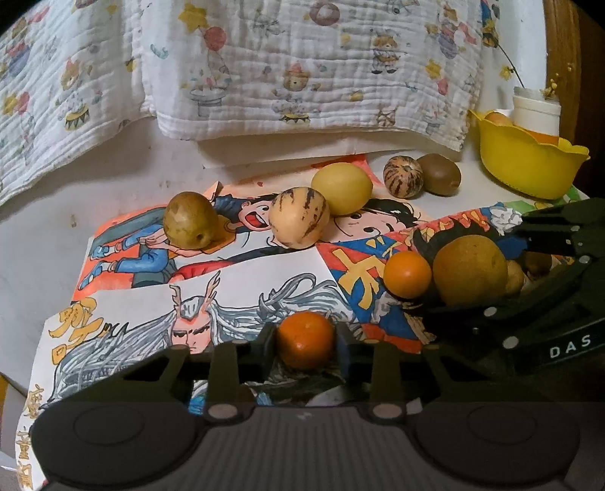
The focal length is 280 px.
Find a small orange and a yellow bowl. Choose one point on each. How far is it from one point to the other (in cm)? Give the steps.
Small orange: pixel (406, 277), depth ≈ 17.8 cm
Yellow bowl: pixel (515, 169), depth ≈ 29.8 cm
Gap in the image plane ≈ 26.9 cm
Depth gap = 29.8 - 17.8 = 12.0 cm
Distance = √(gap in the image plane² + depth gap²) = √(26.9² + 12.0²) = 29.5 cm
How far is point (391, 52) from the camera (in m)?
0.264
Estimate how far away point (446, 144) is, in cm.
36.6
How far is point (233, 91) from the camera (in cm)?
22.5
